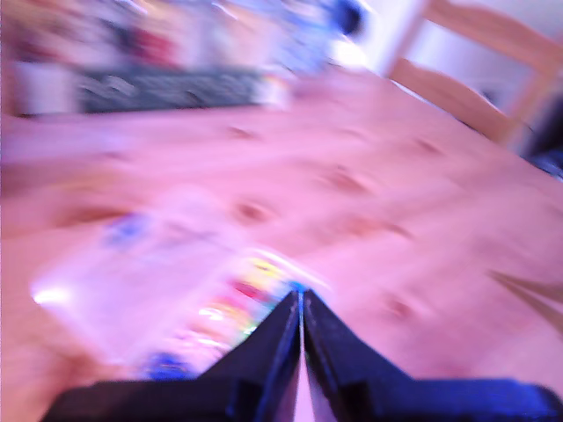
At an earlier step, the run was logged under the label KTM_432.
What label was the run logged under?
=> The run was logged under the label KTM_432.
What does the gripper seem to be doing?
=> Reaching for a flat item
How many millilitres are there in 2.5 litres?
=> There are 2,500 millilitres in 2.5 litres.
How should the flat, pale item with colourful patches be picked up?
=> Pinch it gently by an edge and lift slowly so that it doesn't crease or slip.
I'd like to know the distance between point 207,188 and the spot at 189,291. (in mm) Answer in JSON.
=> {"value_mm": 123}
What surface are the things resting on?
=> They are resting on a wooden tabletop with visible knots.
